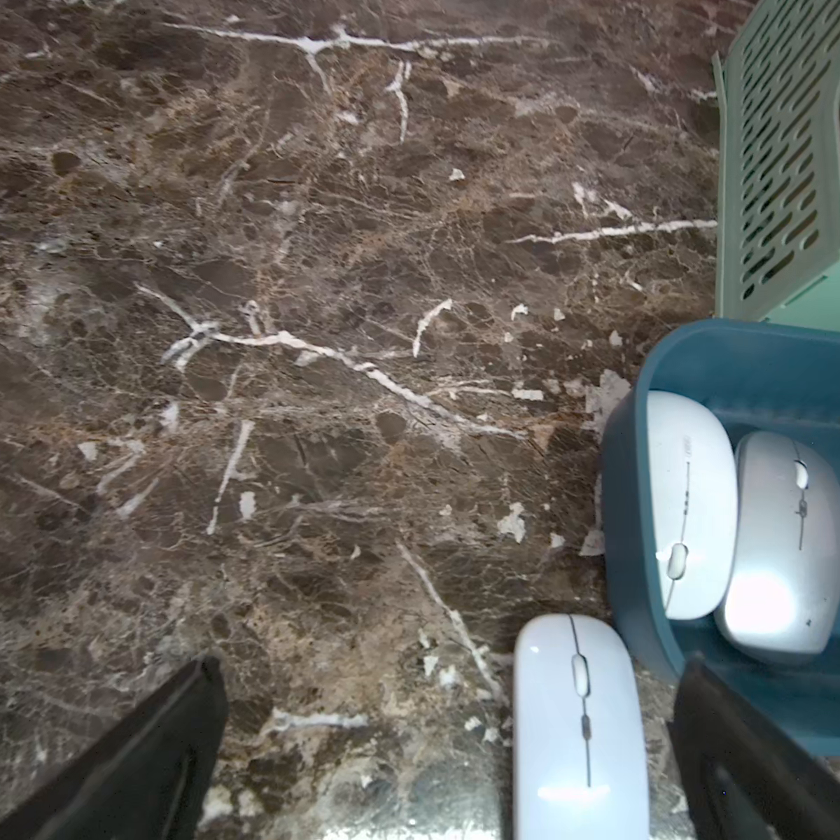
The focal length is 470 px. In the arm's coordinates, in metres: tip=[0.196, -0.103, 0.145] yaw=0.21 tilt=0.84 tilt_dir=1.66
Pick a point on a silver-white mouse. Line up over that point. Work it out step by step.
Silver-white mouse: at (779, 607)
Going straight down, the gripper lands at: (408, 640)
Gap right in the picture ~ 0.174 m
Gap up in the picture ~ 0.014 m
Picture right, in the arm's axes = (cos(yaw), sin(yaw)) = (cos(0.21), sin(0.21)) = (0.978, 0.208)
Picture up, in the arm's axes = (-sin(yaw), cos(yaw)) = (-0.208, 0.978)
Move = gap right * picture right + gap up * picture up = 0.174 * (0.978, 0.208) + 0.014 * (-0.208, 0.978) = (0.167, 0.050) m
Goal = tip + move = (0.196, -0.103) + (0.167, 0.050) = (0.363, -0.053) m
Length of the move = sqrt(0.167**2 + 0.050**2) = 0.174 m
Lined up before the move (within 0.02 m)? 0.174 >= 0.02, so no
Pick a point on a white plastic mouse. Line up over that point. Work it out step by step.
White plastic mouse: at (579, 712)
Going straight down, the gripper lands at: (408, 640)
Gap right in the picture ~ 0.071 m
Gap up in the picture ~ -0.025 m
Picture right, in the arm's axes = (cos(yaw), sin(yaw)) = (cos(0.21), sin(0.21)) = (0.978, 0.208)
Picture up, in the arm's axes = (-sin(yaw), cos(yaw)) = (-0.208, 0.978)
Move = gap right * picture right + gap up * picture up = 0.071 * (0.978, 0.208) + (-0.025) * (-0.208, 0.978) = (0.075, -0.010) m
Goal = tip + move = (0.196, -0.103) + (0.075, -0.010) = (0.271, -0.113) m
Length of the move = sqrt(0.075**2 + (-0.010)**2) = 0.076 m
Lined up before the move (within 0.02 m)? 0.076 >= 0.02, so no
